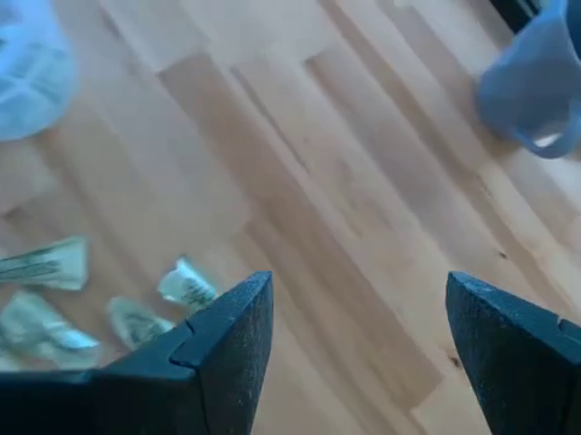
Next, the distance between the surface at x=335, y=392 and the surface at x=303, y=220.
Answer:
11.6 cm
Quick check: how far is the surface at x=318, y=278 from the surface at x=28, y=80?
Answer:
19.4 cm
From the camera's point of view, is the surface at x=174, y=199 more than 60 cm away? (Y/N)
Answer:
N
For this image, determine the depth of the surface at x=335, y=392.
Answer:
25.6 cm
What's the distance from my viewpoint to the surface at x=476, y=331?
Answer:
8.5 cm
